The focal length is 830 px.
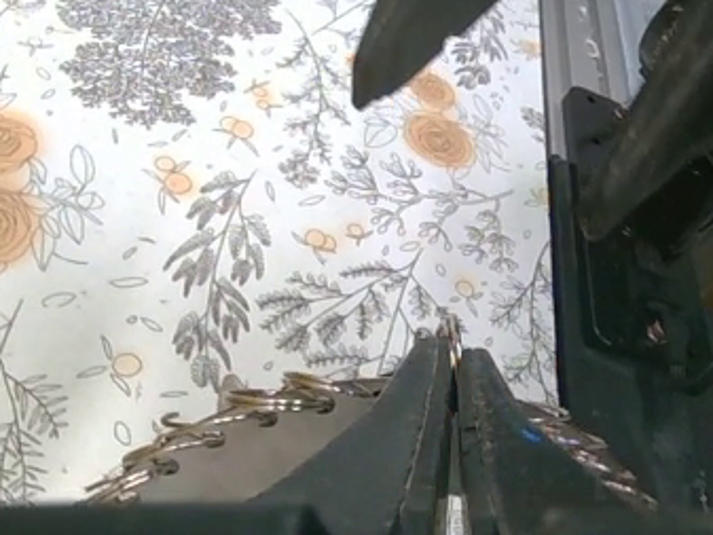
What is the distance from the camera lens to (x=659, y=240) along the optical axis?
41.5cm

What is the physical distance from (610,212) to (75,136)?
0.864 ft

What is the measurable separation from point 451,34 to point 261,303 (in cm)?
17.7

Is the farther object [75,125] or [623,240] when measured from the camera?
[623,240]

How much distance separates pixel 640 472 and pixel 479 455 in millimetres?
275

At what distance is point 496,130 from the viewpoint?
452mm

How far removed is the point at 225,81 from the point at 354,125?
0.064 metres

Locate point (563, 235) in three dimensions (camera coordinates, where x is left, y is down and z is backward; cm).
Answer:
(-10.6, -1.6, -41.3)

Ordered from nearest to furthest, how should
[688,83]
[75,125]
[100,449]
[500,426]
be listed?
[500,426]
[688,83]
[100,449]
[75,125]

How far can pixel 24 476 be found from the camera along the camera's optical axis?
258 millimetres

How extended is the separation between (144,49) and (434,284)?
172 mm

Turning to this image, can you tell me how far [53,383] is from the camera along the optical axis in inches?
10.96

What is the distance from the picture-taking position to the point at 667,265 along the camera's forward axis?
16.46 inches

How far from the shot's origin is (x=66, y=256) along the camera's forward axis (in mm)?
310

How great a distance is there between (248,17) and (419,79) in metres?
0.095

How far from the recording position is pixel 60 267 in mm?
307

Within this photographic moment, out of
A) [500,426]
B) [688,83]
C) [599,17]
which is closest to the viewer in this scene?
[500,426]

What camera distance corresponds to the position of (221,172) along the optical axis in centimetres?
36.1

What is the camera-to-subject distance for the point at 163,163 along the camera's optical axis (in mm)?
353

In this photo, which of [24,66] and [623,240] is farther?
[623,240]

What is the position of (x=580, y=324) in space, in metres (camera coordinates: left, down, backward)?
(-0.105, 0.027, -0.380)

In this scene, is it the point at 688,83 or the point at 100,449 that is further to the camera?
the point at 100,449

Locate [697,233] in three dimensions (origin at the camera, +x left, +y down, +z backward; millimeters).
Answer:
(-177, -18, -414)
